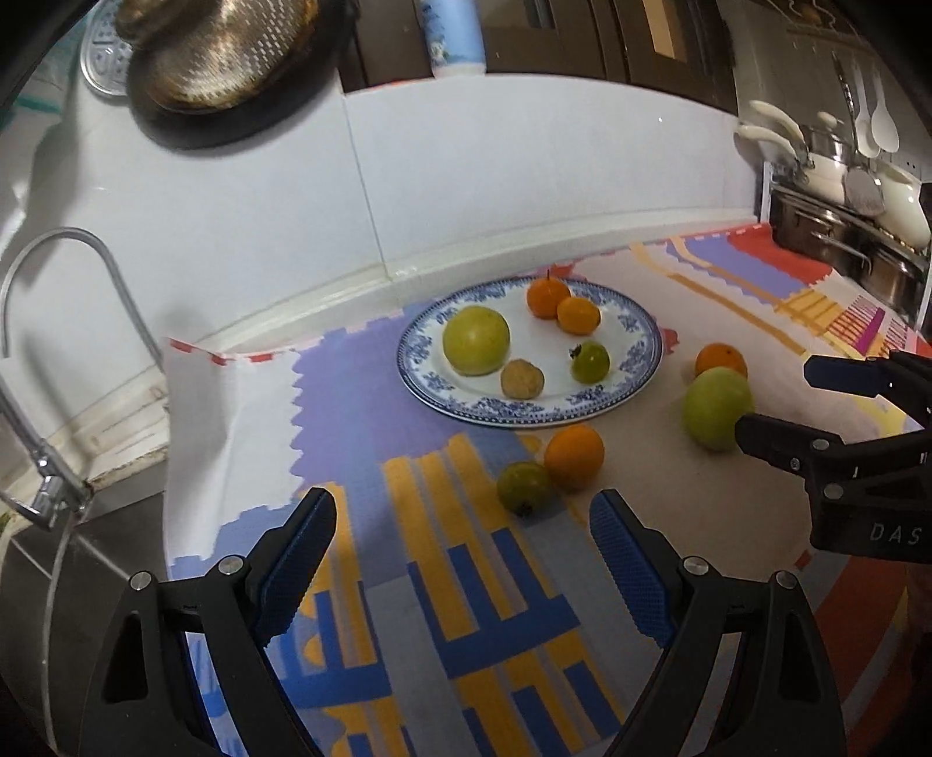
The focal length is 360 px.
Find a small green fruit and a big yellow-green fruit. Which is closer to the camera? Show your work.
Small green fruit: pixel (522, 488), depth ≈ 16.5 cm
Big yellow-green fruit: pixel (475, 339), depth ≈ 24.7 cm
Comparison: 16.5 < 24.7
Closer: small green fruit
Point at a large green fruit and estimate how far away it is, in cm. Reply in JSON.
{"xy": [716, 407], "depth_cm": 16.1}
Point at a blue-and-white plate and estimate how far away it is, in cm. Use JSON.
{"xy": [643, 372], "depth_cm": 22.5}
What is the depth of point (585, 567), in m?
0.15
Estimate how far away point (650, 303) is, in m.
0.32
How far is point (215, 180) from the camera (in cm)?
23.0
